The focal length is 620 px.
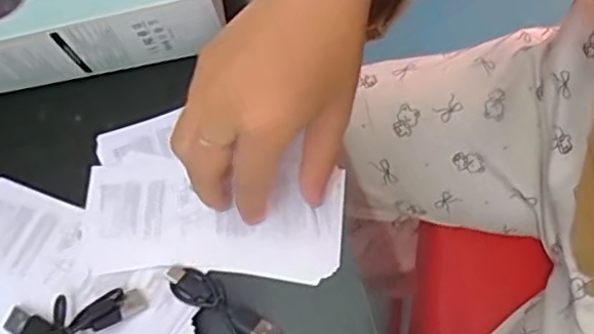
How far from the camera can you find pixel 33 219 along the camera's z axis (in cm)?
36.1

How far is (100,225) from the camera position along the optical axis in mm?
358

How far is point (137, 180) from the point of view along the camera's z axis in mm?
364

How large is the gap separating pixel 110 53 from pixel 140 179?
2.85 inches

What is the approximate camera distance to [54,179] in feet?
1.214

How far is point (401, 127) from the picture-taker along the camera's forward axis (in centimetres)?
50.5

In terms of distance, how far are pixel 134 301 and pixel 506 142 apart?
0.308 meters

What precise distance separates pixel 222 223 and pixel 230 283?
3.3 centimetres

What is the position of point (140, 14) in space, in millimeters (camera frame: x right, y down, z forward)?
(-80, -80, 340)

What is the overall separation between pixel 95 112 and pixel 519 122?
0.315 metres

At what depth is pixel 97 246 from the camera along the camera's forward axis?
0.354 m

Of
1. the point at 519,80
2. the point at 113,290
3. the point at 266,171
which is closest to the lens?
the point at 266,171

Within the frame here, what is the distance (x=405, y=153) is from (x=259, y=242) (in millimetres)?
201

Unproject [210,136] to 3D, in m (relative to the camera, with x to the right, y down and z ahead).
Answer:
(-0.039, -0.015, 0.304)

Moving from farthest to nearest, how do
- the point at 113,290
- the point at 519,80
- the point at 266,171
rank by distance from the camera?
the point at 519,80 > the point at 113,290 > the point at 266,171

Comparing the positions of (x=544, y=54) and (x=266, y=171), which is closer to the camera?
(x=266, y=171)

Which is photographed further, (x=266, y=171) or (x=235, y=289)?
(x=235, y=289)

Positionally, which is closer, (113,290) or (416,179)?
(113,290)

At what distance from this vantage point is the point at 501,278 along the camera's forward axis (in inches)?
23.35

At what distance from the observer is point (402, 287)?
692 millimetres

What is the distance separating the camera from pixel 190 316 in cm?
33.0

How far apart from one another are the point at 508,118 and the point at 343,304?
0.796ft

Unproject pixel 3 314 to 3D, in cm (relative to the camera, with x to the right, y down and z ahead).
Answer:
(-13.9, 7.0, 33.8)
